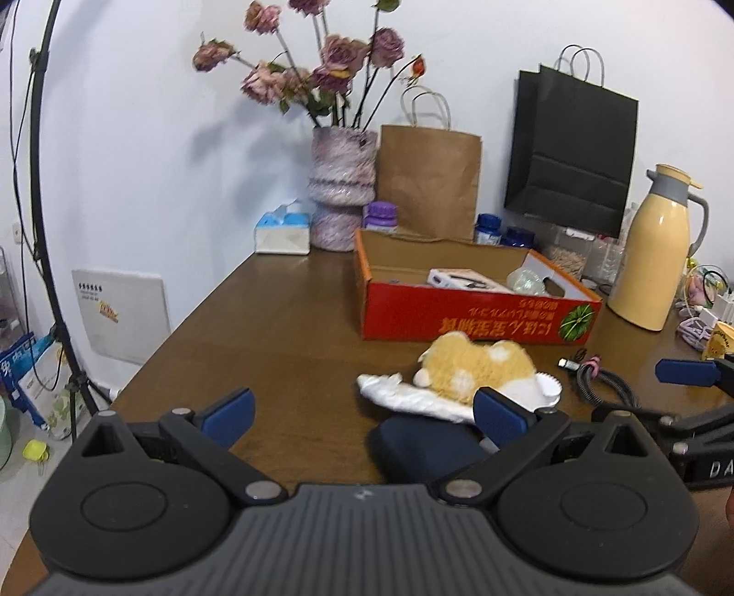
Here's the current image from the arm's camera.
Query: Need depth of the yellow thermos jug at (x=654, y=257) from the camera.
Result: ~0.449 m.
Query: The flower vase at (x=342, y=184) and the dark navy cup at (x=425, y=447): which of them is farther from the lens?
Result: The flower vase.
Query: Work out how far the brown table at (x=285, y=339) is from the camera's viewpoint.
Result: ~0.368 m.
